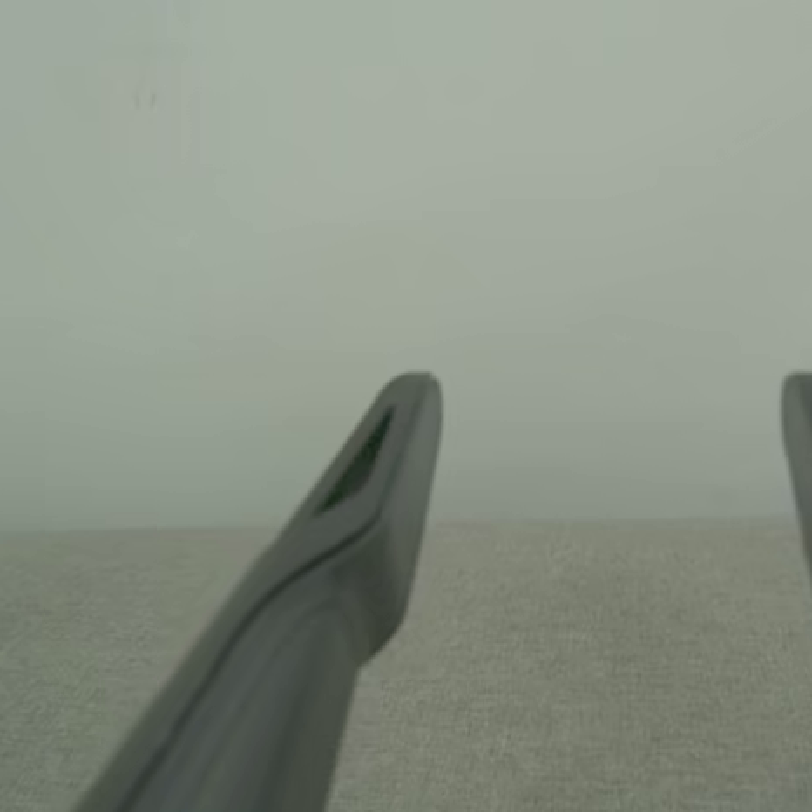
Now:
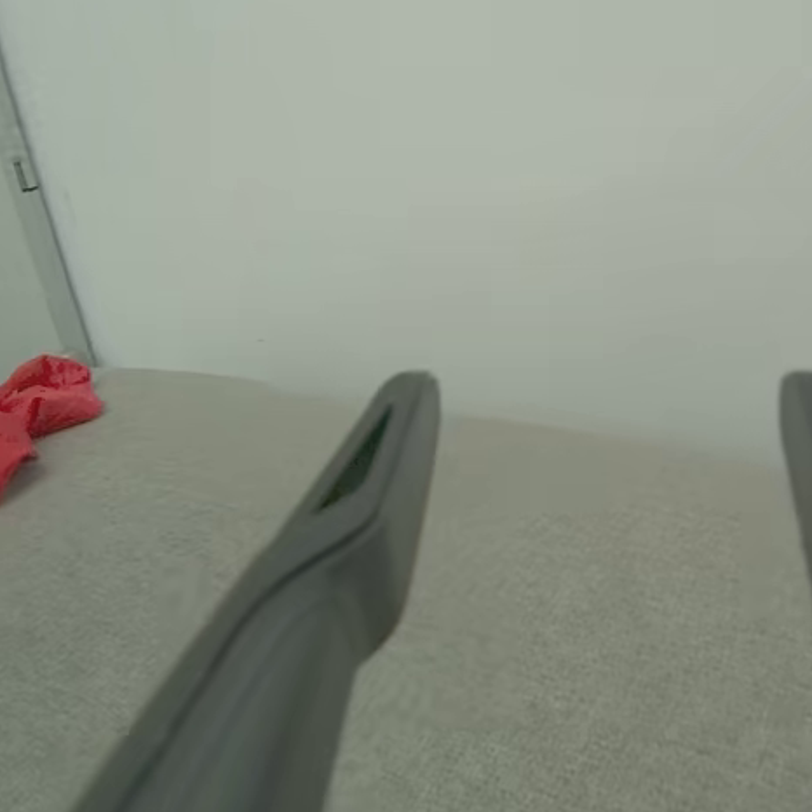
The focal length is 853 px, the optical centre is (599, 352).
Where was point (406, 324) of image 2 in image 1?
[43, 444]
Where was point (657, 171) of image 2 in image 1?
[274, 263]
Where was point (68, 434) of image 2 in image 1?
out of view
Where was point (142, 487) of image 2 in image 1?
out of view
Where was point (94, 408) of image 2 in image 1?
out of view
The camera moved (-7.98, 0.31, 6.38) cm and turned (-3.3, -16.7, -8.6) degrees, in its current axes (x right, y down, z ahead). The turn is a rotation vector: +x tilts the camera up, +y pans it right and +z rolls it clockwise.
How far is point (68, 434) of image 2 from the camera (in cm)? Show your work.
Same point in image 1: out of view, so can't triangulate
Depth by eye ≈ 52.1 cm
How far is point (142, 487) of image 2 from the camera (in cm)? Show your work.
Same point in image 1: out of view, so can't triangulate
Depth by eye ≈ 45.1 cm
